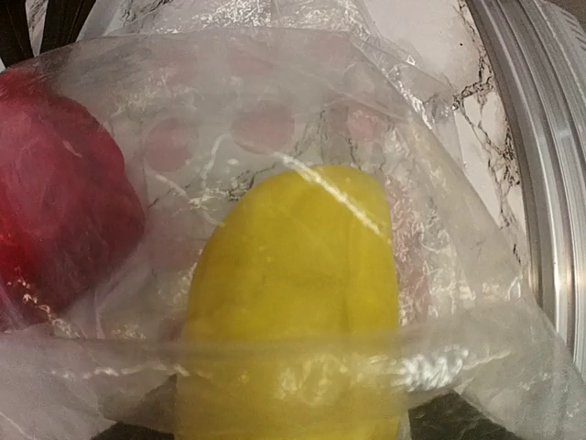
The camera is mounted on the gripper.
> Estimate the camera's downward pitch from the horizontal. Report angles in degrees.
76
